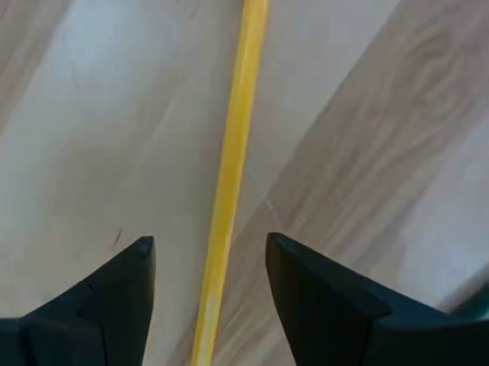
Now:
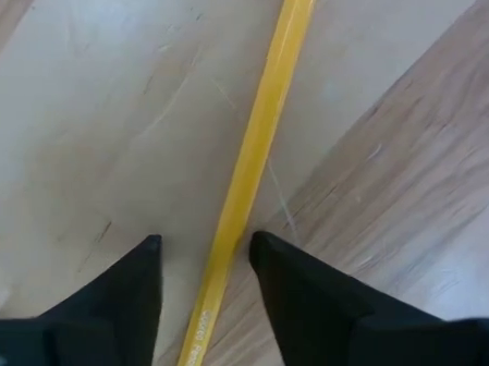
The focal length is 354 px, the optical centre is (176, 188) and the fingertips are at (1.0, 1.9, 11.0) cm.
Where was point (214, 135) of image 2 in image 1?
[198, 146]
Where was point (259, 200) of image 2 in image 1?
[244, 196]
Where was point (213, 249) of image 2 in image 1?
[210, 242]
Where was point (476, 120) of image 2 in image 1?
[410, 108]
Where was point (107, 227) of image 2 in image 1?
[118, 236]
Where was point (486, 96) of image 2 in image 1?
[413, 88]
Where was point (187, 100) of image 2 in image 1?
[173, 121]
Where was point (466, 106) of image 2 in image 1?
[399, 98]
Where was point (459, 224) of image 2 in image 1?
[414, 195]
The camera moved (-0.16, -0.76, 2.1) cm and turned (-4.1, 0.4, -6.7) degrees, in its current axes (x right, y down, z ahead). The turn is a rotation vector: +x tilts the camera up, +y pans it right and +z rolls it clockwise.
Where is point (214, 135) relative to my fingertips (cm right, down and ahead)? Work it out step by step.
Match in image 1: (198, 146)
Lens distortion: small, but the parallax is too slight for a reliable depth
Depth by eye ~ 10.3 cm
Right of the camera = (x - centre x) * depth / focal length = (214 - 176) * 10.3 / 354 = 1.1 cm
Down from the camera = (y - centre y) * depth / focal length = (135 - 188) * 10.3 / 354 = -1.5 cm
Offset = (right, down, depth) - fingertips = (1.1, -1.5, 10.3) - (1.0, 1.9, 11.0) = (0.1, -3.4, -0.7) cm
Between the fingers? no
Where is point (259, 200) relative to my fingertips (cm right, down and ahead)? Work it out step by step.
Match in image 1: (244, 196)
Lens distortion: small
Corrected for the turn = (244, 196) rotated by (4.1, -0.4, 6.7) degrees = (242, 178)
Shift in y = 178 - 200 = -22 px
Pixels from centre = 178 - 188 = -10 px
Depth = (focal length * move down - pixels from centre * move ahead) / shift = (354 * (-0.76) - (-10) * 2.1) / (-22) = (-269.04 - (-21)) / (-22) = -248.04 / (-22) = 11.3 cm
Right of the camera = (x - centre x) * depth / focal length = (259 - 176) * 11.3 / 354 = 2.6 cm
Down from the camera = (y - centre y) * depth / focal length = (200 - 188) * 11.3 / 354 = 0.4 cm
Offset = (right, down, depth) - fingertips = (2.6, 0.4, 11.3) - (1.0, 1.9, 11.0) = (1.6, -1.5, 0.3) cm
Between the fingers? maybe
